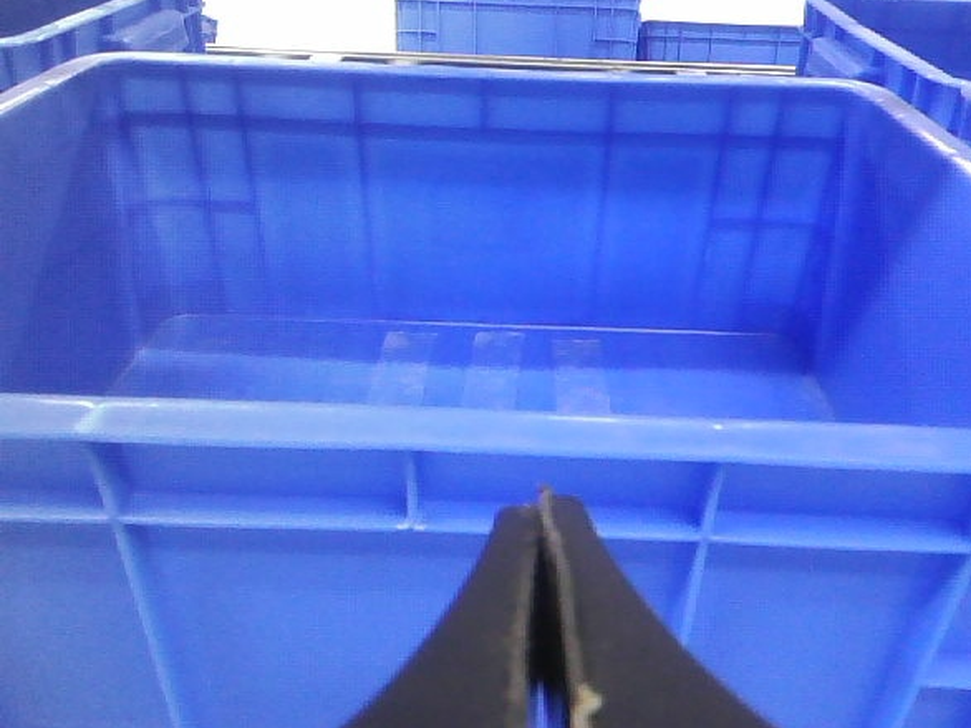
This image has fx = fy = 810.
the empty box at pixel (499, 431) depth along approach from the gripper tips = 51 mm.
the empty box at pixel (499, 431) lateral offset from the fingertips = 8 mm to the left.
